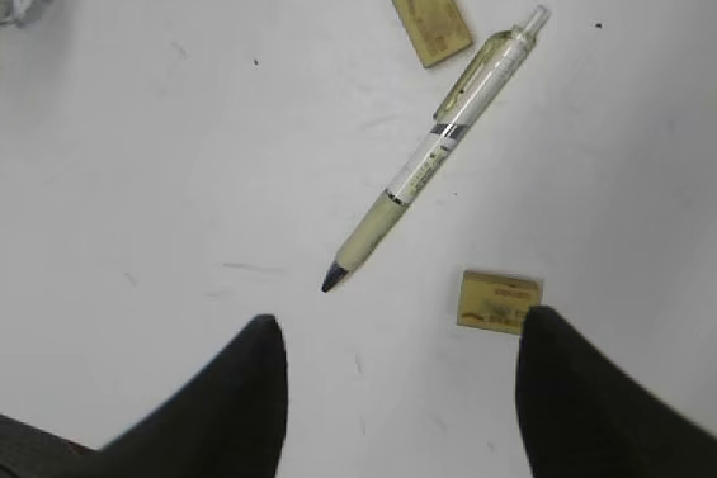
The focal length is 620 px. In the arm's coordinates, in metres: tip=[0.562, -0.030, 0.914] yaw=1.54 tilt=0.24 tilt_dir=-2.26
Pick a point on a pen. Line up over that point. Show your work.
Pen: at (505, 50)
Where the gripper would land: (461, 195)
Offset right in the image ≈ 0.015 m
Offset up in the image ≈ 0.057 m
Image right, in the arm's axes = (cos(yaw), sin(yaw)) = (cos(1.54), sin(1.54)) = (0.031, 1.000)
Image up, in the arm's axes = (-sin(yaw), cos(yaw)) = (-1.000, 0.031)
Move = offset right · image right + offset up · image up = 0.015 · (0.031, 1.000) + 0.057 · (-1.000, 0.031) = (-0.057, 0.017) m
Goal = tip + move = (0.562, -0.030) + (-0.057, 0.017) = (0.505, -0.013) m
Distance to move = √((-0.057)² + 0.017²) = 0.059 m
Lined up already (within 0.02 m)? 0.059 ≥ 0.02, so no
